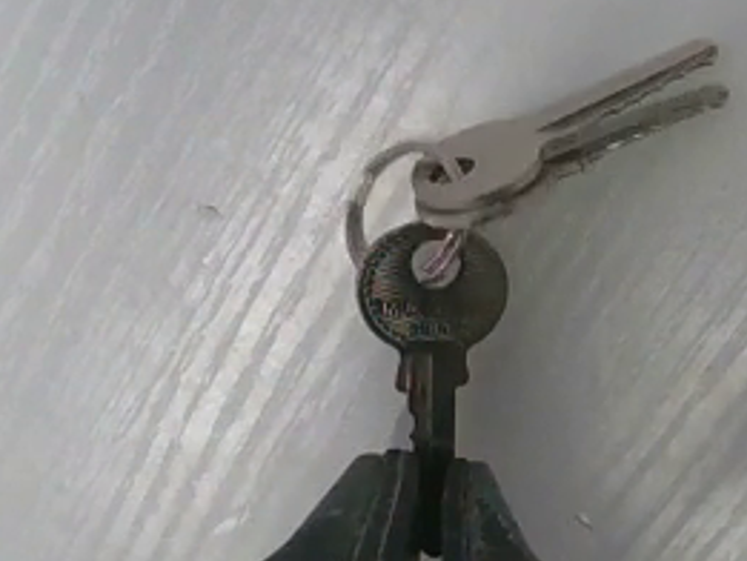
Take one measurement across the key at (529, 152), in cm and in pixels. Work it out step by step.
Physical size ≈ 4.0 cm
Opposite edges: (415, 199), (692, 88)
Size in the image = √((692 − 415)² + (199 − 88)²) = 298 px
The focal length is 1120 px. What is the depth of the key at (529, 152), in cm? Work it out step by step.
Distance from the camera = focal length × physical size ÷ size in the image = 1120 × 4.0 ÷ 298 = 15.0 cm
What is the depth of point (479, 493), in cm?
12.4
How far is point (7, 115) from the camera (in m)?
0.154
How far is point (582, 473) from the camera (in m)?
0.159
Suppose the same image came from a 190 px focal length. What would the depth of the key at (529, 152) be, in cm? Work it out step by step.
Distance from the camera = focal length × physical size ÷ size in the image = 190 × 4.0 ÷ 298 = 2.6 cm
